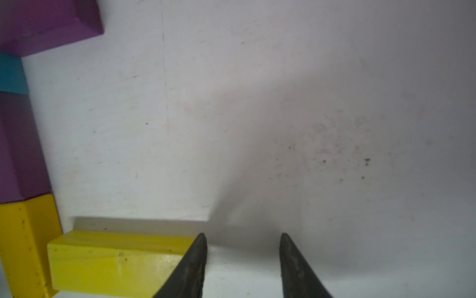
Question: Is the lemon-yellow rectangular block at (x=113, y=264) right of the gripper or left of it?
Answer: Left.

